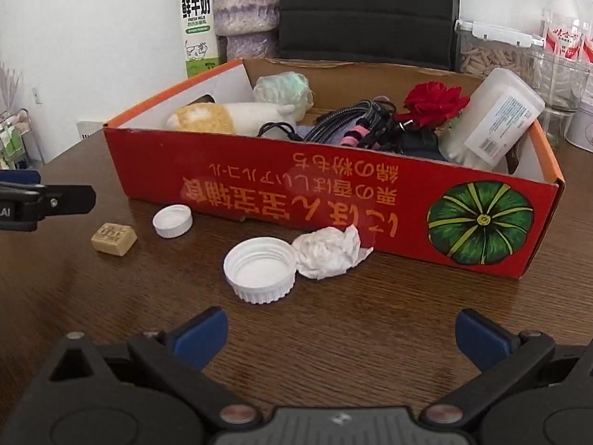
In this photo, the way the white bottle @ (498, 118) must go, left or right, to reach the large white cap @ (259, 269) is left.
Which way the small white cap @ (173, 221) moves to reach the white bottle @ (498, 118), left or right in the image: right.
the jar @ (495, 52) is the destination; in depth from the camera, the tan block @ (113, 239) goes farther
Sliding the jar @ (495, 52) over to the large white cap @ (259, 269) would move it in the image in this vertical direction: down.
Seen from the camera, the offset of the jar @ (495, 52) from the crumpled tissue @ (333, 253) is 200 mm right, 237 mm up and 179 mm forward.
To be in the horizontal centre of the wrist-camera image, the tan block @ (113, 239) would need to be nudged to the right.
